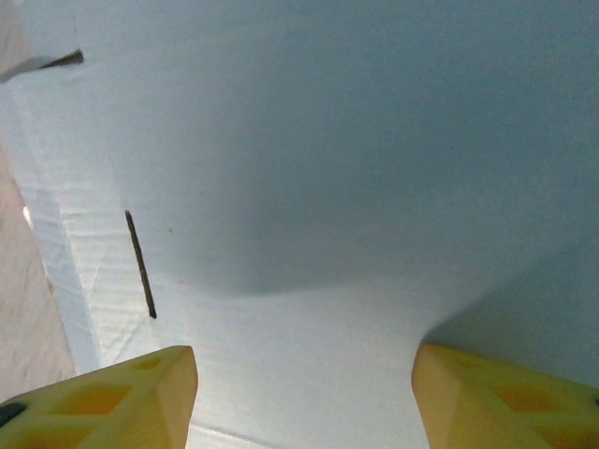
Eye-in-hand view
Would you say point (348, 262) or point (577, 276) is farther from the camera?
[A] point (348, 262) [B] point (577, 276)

[A] point (348, 262)

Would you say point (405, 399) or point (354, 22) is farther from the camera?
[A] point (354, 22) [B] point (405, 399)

[B] point (405, 399)

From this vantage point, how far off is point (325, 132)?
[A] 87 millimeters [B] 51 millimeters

[A] 87 millimeters

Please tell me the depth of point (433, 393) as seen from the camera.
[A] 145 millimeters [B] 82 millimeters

[B] 82 millimeters

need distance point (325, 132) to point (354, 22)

24 millimeters

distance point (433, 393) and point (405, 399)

19 millimeters

